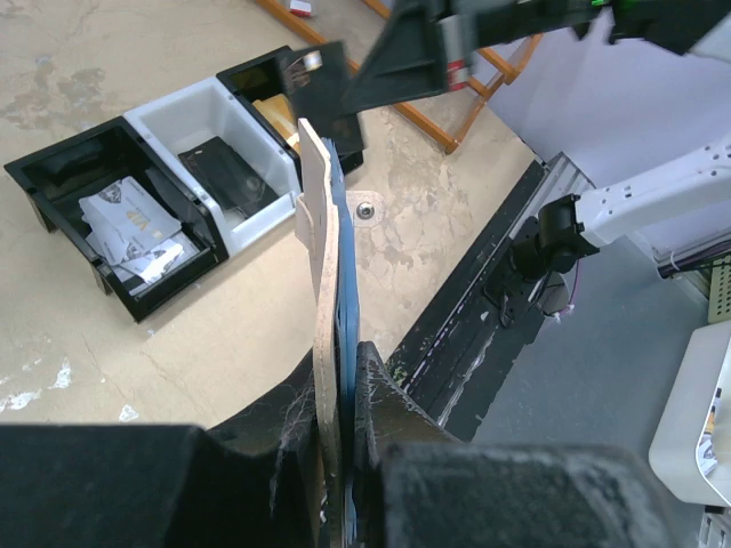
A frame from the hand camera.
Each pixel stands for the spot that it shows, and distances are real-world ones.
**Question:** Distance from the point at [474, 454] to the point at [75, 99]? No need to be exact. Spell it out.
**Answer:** sixty-six centimetres

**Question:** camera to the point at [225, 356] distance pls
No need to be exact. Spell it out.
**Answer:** fifty centimetres

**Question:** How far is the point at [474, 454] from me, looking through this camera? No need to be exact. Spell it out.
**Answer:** three centimetres

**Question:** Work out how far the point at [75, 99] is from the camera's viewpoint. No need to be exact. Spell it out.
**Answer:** fifty-three centimetres

